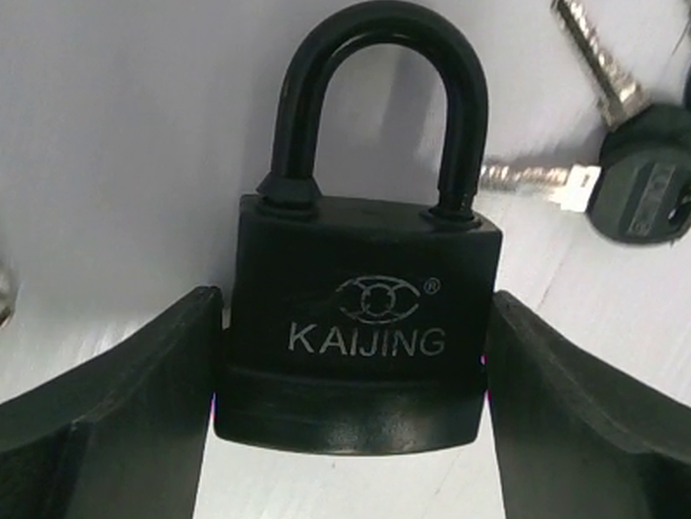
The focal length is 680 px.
Q: How much distance separates the camera from pixel (474,398) in inches? Reply in plain English.
A: It's 5.4 inches away.
Q: What's the z-distance of pixel (243,169) from the camera in inches? Reply in plain English.
A: About 5.5 inches.
Q: How far does pixel (356,302) lie from the point of view of this shot in inches? Reply in plain English.
A: Pixel (356,302) sits about 4.9 inches away.
Q: How far would I have to move to get from pixel (243,169) to pixel (447,170) in a straight line in inches? Reply in plain English.
A: Around 1.6 inches, point to point.
